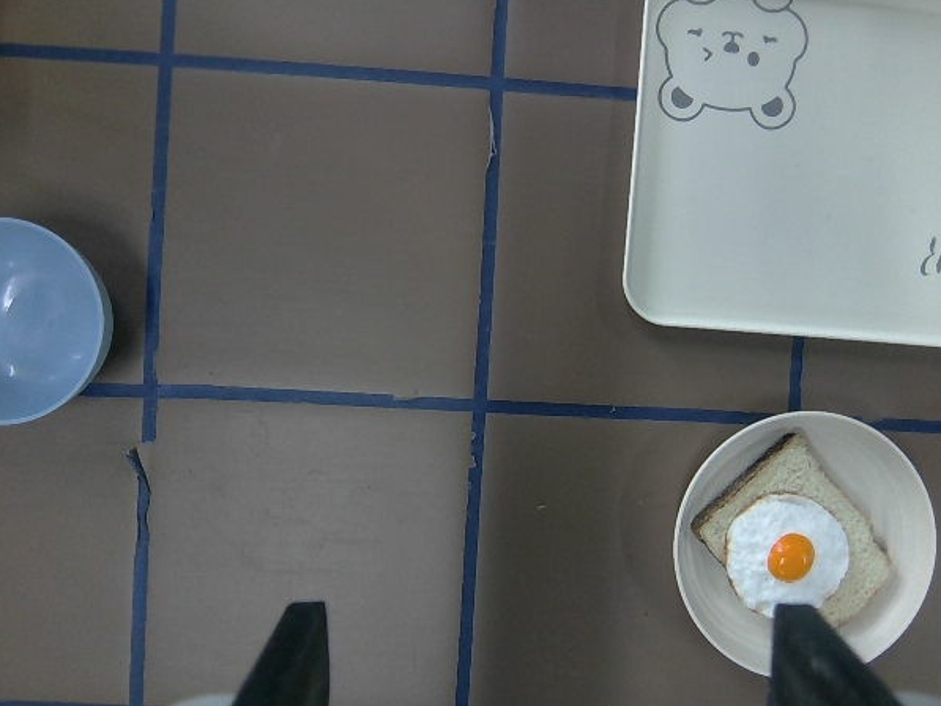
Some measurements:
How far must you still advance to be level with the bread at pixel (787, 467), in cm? 37.5 centimeters.
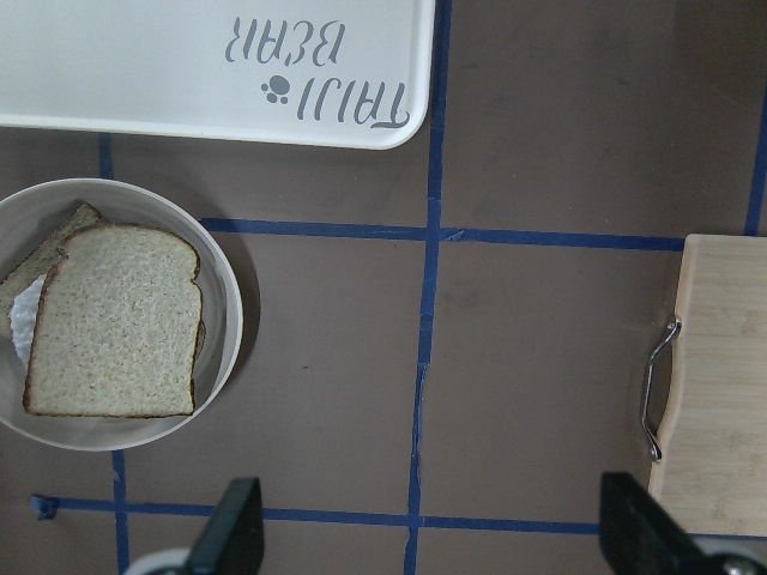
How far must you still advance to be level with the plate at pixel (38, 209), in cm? 25.3 centimeters.
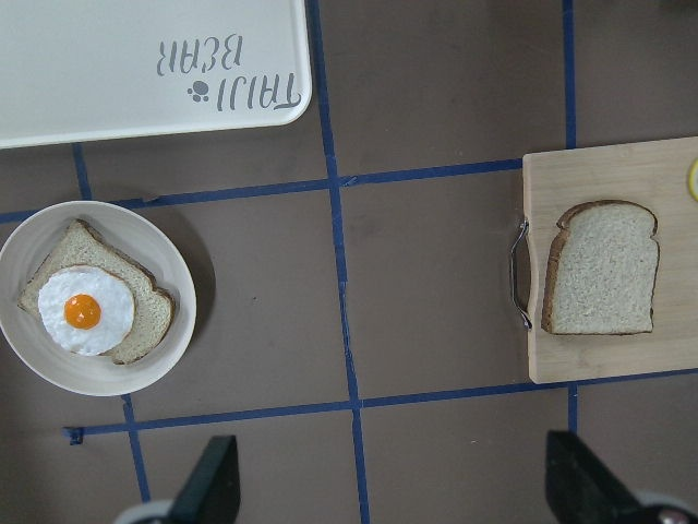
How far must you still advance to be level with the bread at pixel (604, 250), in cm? 33.6 centimeters.
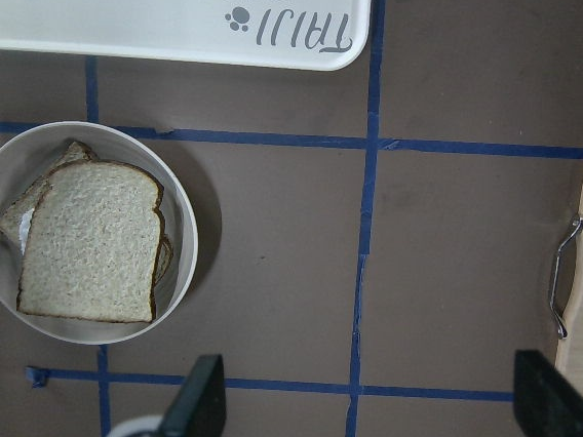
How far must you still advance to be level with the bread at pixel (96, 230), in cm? 23.5 centimeters.
